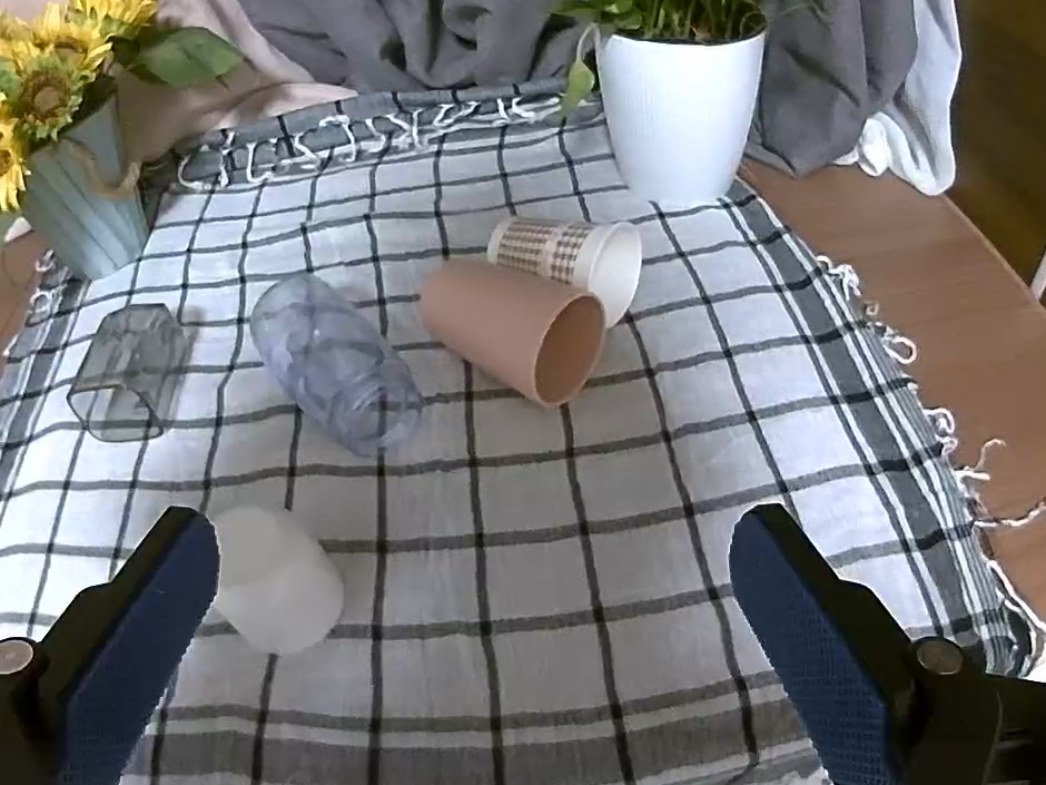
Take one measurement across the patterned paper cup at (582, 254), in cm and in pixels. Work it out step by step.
True span ≈ 9.9 cm
Edge pixels: (513, 216), (636, 284)
Span in pixels = √((636 - 513)² + (284 - 216)²) = 141 px
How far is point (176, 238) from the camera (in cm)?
63.0
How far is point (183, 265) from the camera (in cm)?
59.5
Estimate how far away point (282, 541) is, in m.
0.307
